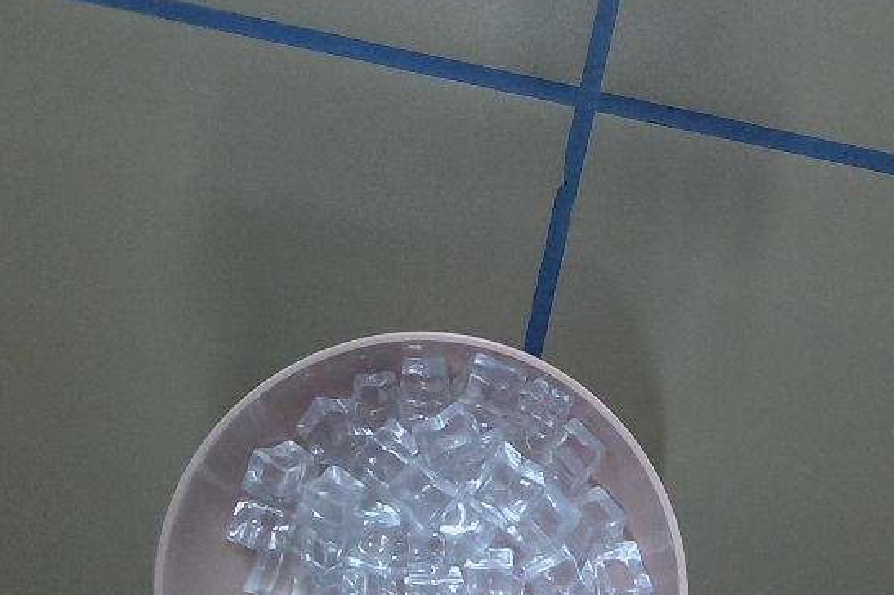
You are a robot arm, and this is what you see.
Does the ice at (x=280, y=471) stretch wider than 2 inches? Yes or no? no
Checking: how far is the ice at (x=280, y=471) from my camera right now? Give it in inches. No need to be exact. 13
